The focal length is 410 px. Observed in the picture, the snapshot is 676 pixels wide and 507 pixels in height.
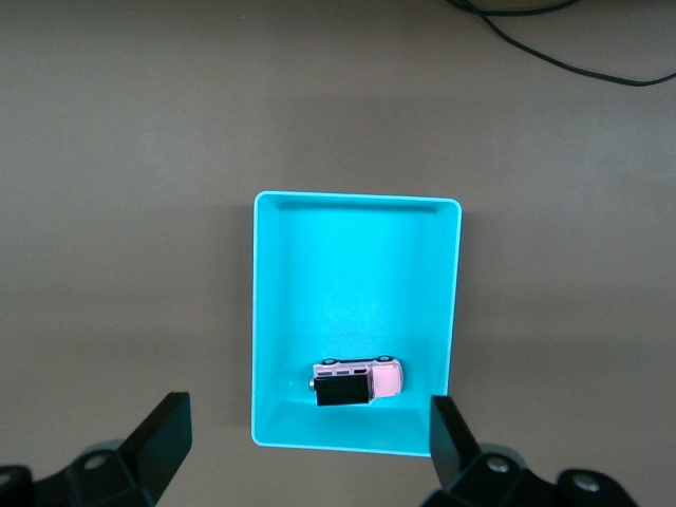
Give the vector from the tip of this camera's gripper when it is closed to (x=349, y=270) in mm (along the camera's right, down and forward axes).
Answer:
(23, -38, 416)

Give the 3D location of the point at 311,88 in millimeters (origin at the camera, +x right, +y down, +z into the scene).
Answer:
(-40, -227, 554)

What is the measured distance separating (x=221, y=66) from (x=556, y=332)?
23.43 inches

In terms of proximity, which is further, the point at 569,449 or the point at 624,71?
the point at 569,449

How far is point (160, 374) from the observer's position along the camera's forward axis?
61.2cm

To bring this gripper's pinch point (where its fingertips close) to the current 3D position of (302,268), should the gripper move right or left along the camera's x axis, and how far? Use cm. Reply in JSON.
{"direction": "left", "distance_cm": 4.3}

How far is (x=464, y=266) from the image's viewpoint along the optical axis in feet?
1.87

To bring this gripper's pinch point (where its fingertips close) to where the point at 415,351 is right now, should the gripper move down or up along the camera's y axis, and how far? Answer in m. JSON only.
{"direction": "down", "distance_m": 0.078}

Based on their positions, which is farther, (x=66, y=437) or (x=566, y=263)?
(x=66, y=437)

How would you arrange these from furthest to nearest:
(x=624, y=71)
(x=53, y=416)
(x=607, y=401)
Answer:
(x=53, y=416), (x=607, y=401), (x=624, y=71)

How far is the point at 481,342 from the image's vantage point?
1.902 ft

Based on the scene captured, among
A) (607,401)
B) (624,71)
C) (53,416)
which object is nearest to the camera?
(624,71)

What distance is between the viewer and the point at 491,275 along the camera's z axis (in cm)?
56.9

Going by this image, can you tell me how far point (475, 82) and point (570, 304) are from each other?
33.2cm

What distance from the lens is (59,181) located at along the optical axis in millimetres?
587

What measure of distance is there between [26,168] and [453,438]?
27.61 inches

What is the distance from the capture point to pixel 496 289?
0.57m

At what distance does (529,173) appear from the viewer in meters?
0.55

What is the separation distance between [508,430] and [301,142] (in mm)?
509

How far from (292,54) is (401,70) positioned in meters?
0.15

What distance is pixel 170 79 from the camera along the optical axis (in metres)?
0.56

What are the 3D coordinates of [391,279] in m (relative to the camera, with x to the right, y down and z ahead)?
(0.071, 0.034, 0.578)

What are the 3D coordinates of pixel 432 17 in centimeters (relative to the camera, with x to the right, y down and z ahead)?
(12.2, -31.5, 53.6)

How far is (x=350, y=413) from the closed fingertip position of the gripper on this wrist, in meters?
0.45

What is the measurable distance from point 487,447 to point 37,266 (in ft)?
2.35

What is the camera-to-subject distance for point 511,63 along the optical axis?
537mm

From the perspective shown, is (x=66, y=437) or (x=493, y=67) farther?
(x=66, y=437)
